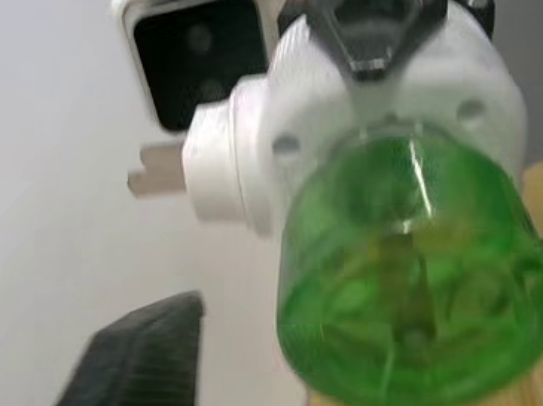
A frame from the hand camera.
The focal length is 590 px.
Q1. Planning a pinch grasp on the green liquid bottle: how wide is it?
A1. Roughly 1.8 in

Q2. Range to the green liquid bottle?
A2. Roughly 3.7 in

